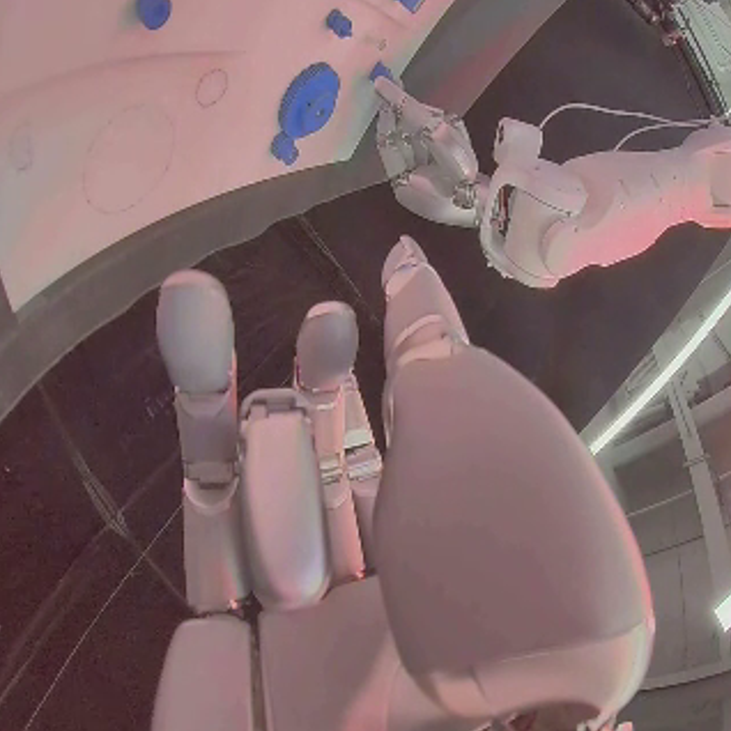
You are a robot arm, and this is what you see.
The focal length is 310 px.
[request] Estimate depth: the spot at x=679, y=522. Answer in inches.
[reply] 63.6in
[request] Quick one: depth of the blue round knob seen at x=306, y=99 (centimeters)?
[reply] 22.9cm
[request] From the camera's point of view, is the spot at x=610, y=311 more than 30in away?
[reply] Yes
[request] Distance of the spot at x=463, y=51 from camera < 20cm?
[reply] No
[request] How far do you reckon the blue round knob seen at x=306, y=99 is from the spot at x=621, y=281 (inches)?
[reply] 50.9in
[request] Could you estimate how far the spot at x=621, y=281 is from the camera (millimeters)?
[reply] 951mm
